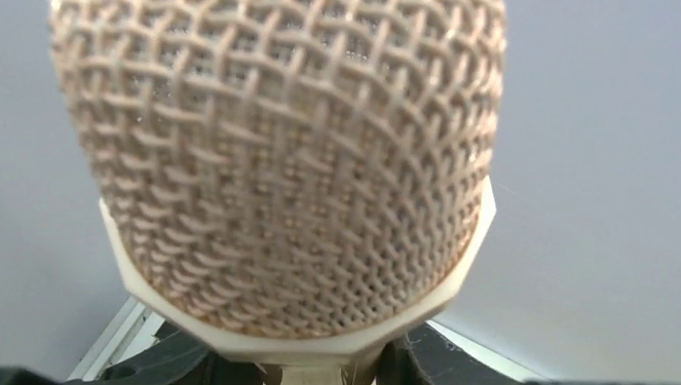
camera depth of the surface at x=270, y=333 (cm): 7.0
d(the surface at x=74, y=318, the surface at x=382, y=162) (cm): 43.8
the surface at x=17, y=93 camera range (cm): 23.1
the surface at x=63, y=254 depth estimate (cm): 33.7
